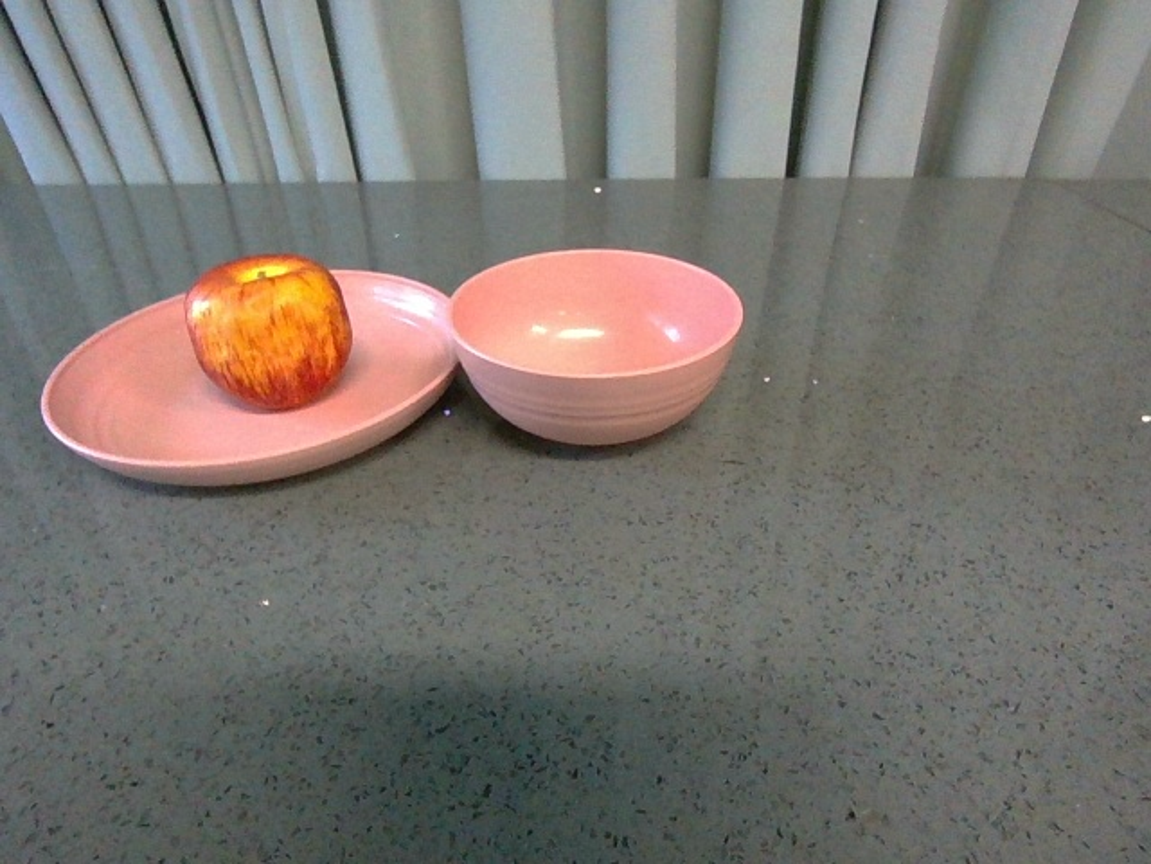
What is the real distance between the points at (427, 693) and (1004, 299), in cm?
44.7
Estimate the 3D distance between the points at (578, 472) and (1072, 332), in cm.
33.1
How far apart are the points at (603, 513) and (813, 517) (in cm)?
8.6
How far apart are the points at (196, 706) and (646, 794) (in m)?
0.139
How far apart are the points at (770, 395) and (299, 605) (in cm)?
24.6
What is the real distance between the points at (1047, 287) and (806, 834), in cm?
44.7
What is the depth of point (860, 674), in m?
0.225
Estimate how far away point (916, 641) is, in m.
0.236
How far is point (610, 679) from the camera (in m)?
0.224
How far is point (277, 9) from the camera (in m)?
0.601
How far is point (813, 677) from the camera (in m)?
0.224
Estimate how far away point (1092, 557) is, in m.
0.268
